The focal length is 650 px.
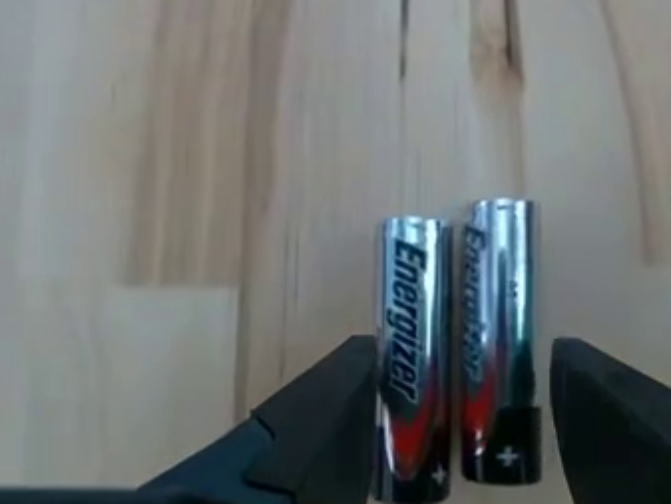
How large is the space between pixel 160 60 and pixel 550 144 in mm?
78

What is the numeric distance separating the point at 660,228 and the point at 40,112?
0.401ft

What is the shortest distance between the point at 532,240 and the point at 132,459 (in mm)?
84

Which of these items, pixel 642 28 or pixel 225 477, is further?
pixel 642 28

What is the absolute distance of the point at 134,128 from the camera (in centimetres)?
13.1

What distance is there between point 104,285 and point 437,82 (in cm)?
7.5

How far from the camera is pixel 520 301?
10.8 centimetres

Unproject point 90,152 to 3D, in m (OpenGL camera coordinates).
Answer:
(-0.047, 0.019, -0.131)

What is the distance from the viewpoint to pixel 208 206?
0.418 feet

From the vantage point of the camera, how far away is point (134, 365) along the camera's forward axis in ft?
0.41

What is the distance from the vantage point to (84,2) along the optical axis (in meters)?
0.14

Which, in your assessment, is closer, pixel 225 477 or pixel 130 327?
pixel 225 477

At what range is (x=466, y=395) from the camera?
0.357 ft

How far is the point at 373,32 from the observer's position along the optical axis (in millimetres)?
128

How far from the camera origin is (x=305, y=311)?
4.83 inches

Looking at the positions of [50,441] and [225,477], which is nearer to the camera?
[225,477]

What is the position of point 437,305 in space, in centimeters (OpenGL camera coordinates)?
(1.8, -0.9, -11.1)

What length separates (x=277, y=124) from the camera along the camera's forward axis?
0.13m

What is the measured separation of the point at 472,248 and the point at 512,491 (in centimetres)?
4.5

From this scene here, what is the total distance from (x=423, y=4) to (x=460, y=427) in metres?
0.08

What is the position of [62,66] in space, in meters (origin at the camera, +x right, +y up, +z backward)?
(-0.053, 0.037, -0.134)
